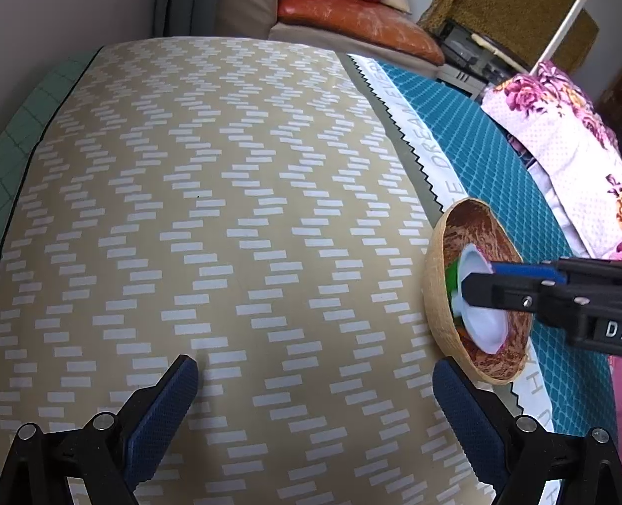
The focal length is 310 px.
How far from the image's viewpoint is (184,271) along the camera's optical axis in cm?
13.5

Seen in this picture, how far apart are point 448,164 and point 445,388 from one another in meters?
0.214

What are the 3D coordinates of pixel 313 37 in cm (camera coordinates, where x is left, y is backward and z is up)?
(-0.6, -79.5, 68.8)

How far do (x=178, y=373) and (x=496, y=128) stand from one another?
0.472m

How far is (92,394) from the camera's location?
0.308 feet

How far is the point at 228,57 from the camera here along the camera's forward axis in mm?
249

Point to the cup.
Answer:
[483,322]

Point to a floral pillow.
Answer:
[570, 154]

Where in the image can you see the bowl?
[436,278]

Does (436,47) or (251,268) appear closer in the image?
(251,268)

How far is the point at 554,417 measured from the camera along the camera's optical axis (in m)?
0.148

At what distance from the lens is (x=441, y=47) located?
1351 millimetres

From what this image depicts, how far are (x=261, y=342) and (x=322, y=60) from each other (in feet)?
0.991

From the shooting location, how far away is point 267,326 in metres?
0.133

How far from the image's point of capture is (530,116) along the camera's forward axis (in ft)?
1.858

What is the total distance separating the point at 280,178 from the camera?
0.180 metres

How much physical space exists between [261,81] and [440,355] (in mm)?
252

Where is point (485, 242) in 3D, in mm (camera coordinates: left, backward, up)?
(-109, -169, 8)

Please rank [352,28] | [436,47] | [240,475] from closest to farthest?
[240,475] → [352,28] → [436,47]

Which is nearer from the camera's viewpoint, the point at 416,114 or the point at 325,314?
the point at 325,314
